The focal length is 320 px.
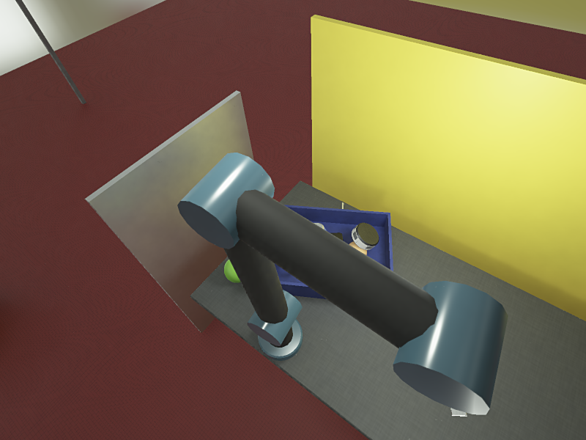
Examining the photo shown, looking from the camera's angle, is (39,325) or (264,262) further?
(39,325)

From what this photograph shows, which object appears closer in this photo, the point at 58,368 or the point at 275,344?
the point at 275,344

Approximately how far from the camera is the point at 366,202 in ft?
4.30

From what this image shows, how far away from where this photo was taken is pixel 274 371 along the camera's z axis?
1.64 m

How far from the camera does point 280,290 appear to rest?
0.68 meters

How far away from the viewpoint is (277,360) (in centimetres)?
89.5

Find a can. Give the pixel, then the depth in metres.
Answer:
[365, 236], 1.008 metres

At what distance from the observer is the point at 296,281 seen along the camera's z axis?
3.403 feet

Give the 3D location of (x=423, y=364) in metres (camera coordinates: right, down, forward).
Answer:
(0.129, 0.142, 0.319)

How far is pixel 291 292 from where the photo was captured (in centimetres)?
99.3

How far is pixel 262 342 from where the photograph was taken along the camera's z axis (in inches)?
35.36

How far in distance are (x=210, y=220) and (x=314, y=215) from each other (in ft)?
2.46

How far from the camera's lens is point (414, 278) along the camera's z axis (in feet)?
3.37

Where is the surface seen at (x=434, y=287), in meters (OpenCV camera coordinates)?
(0.166, 0.078, 0.379)

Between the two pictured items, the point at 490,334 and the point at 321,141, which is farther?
the point at 321,141

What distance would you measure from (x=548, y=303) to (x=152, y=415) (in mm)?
1691

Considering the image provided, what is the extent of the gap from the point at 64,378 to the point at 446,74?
2.14 m

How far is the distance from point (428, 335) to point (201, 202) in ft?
1.00
